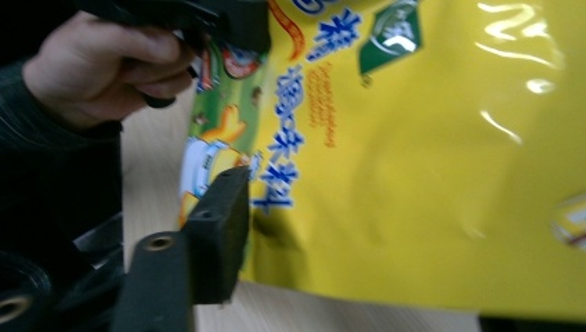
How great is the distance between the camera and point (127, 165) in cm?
36.8

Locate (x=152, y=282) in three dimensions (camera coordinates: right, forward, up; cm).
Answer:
(-2.5, 5.3, -2.1)

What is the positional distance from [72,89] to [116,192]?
3.396 ft

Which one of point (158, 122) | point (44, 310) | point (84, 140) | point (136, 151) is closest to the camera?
point (84, 140)

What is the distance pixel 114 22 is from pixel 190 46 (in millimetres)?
44

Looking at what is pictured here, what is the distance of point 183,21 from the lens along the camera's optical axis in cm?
15.1

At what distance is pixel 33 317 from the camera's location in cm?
26.7

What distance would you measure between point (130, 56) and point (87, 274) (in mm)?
277

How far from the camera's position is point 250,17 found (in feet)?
0.438

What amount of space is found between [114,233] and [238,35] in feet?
4.418

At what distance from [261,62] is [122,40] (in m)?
0.083

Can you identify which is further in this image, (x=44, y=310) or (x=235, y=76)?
(x=44, y=310)

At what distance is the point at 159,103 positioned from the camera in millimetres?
230

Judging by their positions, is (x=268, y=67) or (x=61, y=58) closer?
(x=268, y=67)

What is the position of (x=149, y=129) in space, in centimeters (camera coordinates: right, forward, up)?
(-20.1, 42.2, 5.1)

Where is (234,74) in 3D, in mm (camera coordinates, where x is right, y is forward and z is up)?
(-31, 159, 48)

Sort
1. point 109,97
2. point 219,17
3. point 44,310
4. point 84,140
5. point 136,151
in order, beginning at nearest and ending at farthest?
1. point 219,17
2. point 109,97
3. point 84,140
4. point 44,310
5. point 136,151

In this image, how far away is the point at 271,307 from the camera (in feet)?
0.590

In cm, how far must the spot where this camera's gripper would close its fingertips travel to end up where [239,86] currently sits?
7.4

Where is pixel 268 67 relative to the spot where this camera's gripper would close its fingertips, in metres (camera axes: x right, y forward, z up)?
(-0.020, 0.031, 0.054)

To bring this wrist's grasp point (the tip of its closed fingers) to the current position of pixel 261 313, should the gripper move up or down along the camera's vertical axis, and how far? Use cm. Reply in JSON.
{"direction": "down", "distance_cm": 8.2}

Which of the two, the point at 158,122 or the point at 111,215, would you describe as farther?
the point at 111,215

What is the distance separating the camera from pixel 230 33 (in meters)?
0.142

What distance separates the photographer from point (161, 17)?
14.9 centimetres

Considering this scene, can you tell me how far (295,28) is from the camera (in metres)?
0.132

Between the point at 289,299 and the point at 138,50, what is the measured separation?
0.169 metres

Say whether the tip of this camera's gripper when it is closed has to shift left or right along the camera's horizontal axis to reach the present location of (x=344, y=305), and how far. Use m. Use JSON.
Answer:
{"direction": "right", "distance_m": 0.020}
